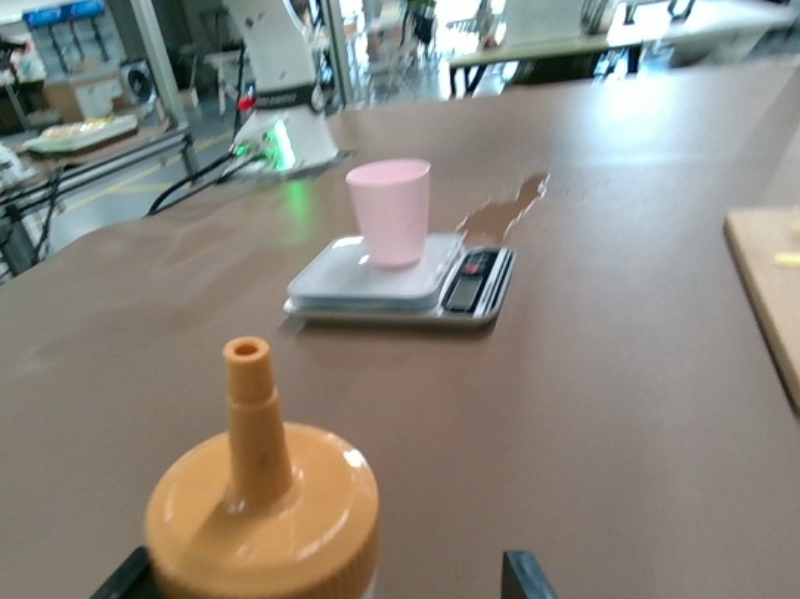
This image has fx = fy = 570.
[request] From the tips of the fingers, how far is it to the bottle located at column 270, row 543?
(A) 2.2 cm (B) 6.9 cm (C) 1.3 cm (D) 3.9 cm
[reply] (B) 6.9 cm
